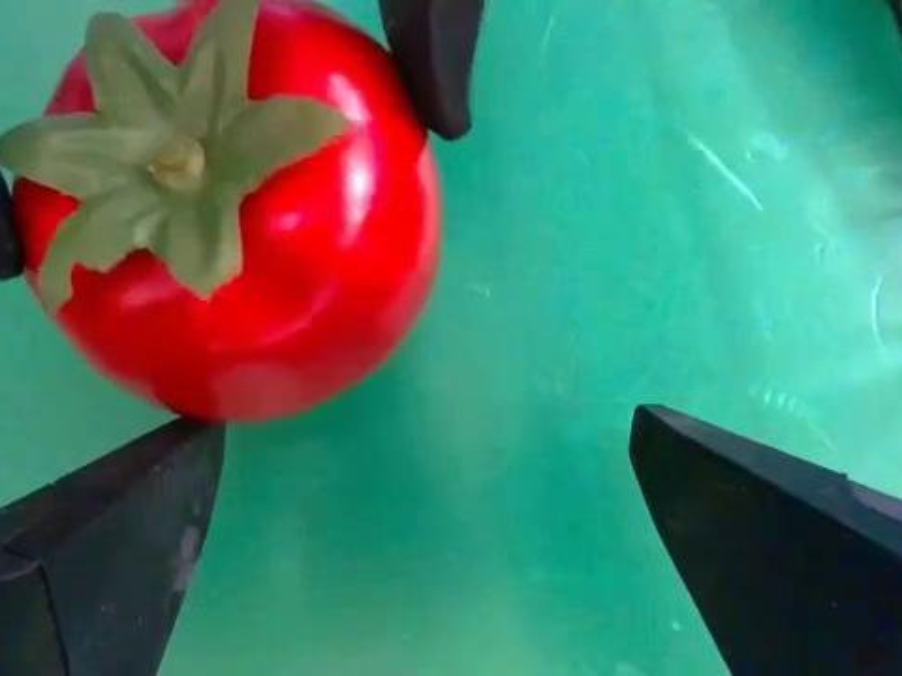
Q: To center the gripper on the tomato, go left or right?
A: Left
